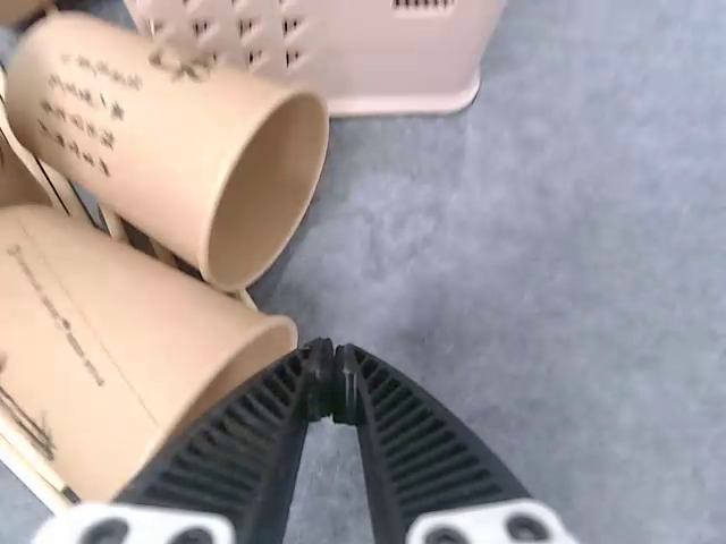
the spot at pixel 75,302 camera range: 13.1 centimeters.
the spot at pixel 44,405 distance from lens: 12.3 centimeters.
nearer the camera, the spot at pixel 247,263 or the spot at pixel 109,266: The spot at pixel 109,266.
